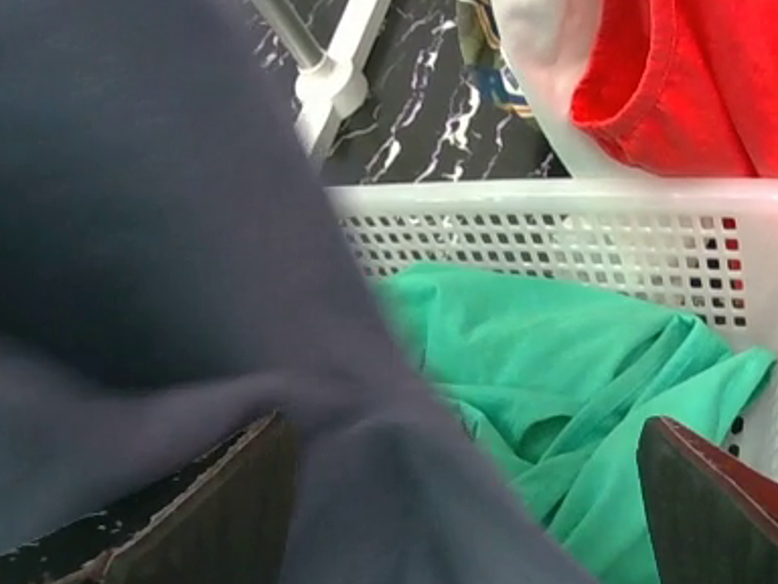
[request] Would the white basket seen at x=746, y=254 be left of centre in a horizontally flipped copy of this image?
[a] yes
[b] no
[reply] a
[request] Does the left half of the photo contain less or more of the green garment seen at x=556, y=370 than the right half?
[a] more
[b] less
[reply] b
